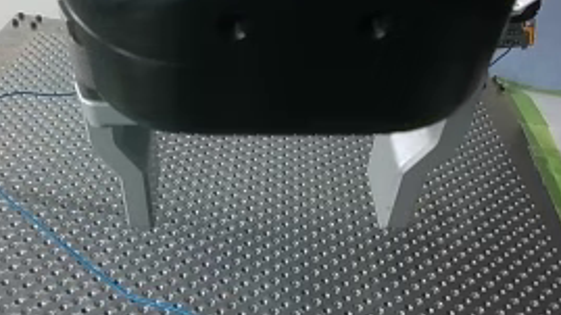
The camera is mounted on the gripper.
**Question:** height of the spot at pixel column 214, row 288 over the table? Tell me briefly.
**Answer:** It's 0.0 centimeters up.

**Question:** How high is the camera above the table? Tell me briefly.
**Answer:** It's 43.5 centimeters up.

